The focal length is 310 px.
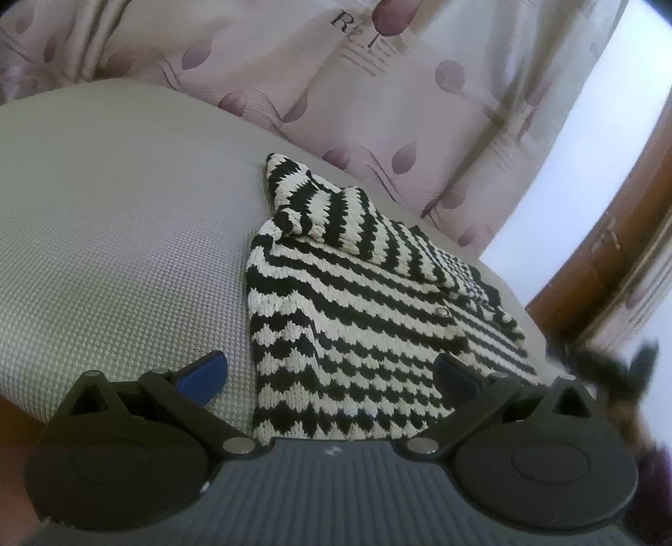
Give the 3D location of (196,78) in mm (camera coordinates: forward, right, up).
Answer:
(507, -274, 407)

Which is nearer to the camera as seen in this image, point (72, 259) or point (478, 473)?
point (478, 473)

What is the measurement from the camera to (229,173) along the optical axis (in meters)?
0.345

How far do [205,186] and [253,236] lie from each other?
0.085 metres

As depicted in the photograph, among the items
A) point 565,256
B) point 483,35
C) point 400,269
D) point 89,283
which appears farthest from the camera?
point 565,256

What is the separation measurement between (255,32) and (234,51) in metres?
0.059

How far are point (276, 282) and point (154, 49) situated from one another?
0.587 m

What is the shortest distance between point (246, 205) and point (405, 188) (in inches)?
21.06

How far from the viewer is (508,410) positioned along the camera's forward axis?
0.077m

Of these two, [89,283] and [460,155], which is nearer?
[89,283]

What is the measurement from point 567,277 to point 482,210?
2.029ft

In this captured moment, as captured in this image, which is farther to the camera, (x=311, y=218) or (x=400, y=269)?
(x=400, y=269)

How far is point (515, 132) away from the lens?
59.0 cm

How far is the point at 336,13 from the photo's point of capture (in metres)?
0.455

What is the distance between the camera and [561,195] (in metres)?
0.782

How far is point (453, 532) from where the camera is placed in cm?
3.5

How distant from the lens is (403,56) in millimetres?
509

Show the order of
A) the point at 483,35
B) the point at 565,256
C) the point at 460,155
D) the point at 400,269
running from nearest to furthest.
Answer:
the point at 400,269 → the point at 483,35 → the point at 460,155 → the point at 565,256

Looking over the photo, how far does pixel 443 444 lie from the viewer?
61mm

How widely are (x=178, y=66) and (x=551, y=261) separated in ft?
4.195

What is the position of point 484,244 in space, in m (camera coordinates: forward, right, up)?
(0.875, 0.468, 0.099)

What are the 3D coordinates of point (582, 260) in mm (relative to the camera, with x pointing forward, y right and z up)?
(961, 1017, 68)

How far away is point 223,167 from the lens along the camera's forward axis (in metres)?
0.349
